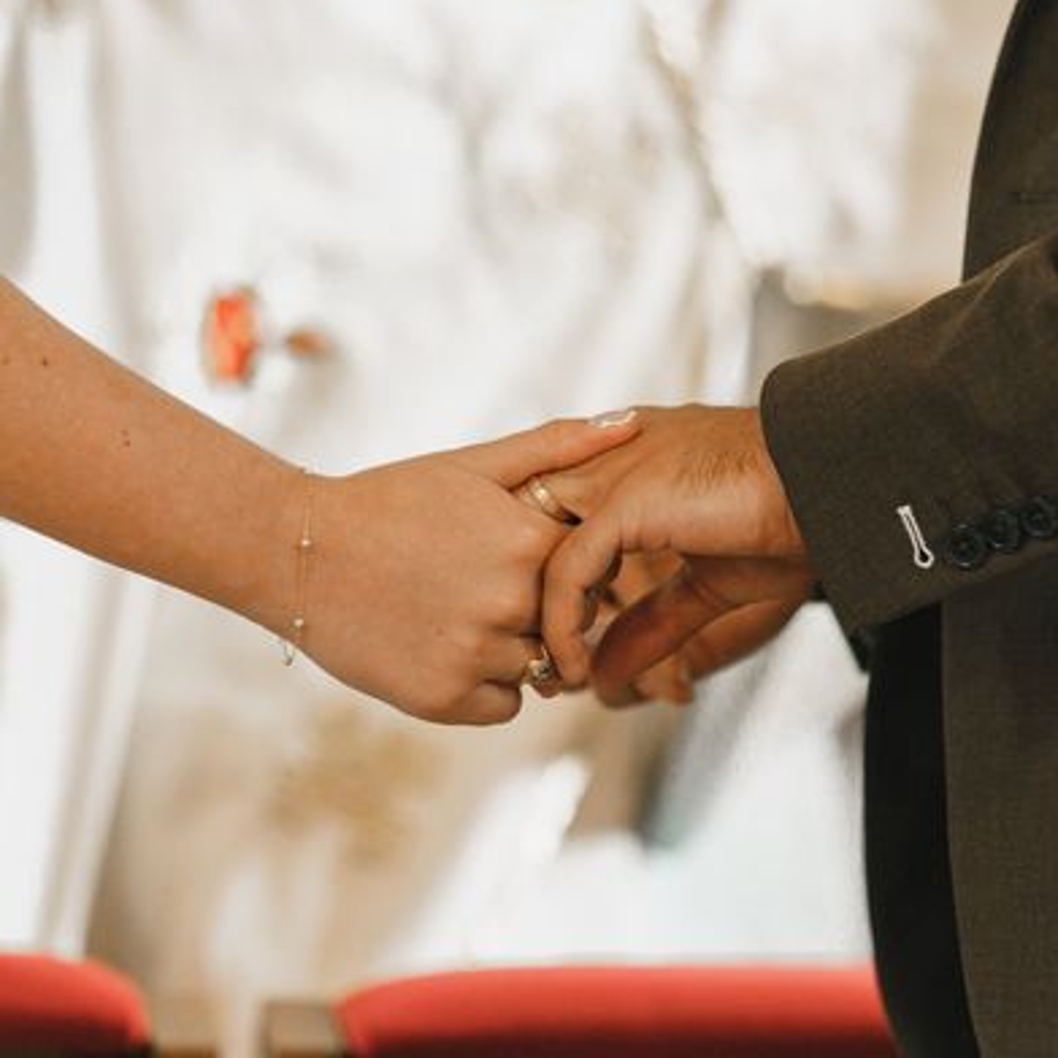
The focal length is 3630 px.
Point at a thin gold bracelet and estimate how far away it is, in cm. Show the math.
Location: (301, 572)
Edges: (293, 664), (312, 472)
Apparent size = √((312 - 293)² + (664 - 472)²) = 193 px
Actual size ≈ 6.5 cm
Distance = focal length × actual size / apparent size = 3630 × 6.5 / 193 = 122.3 cm
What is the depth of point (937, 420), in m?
1.10
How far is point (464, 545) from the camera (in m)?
1.23
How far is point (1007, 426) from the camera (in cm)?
108.9
